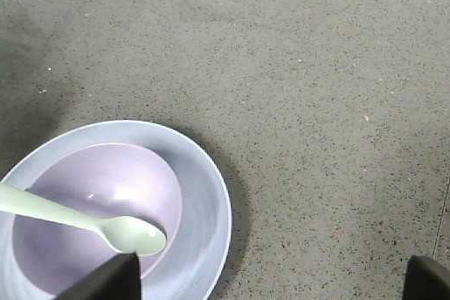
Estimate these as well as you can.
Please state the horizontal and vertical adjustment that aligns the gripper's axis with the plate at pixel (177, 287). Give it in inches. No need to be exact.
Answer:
Left: 3 in, down: 6 in
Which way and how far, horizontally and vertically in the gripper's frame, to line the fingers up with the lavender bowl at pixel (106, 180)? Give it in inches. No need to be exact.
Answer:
Left: 6 in, down: 3 in
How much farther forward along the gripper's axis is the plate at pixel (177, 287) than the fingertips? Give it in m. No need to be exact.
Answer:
0.21 m
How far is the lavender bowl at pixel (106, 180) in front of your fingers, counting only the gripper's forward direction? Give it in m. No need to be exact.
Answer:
0.28 m
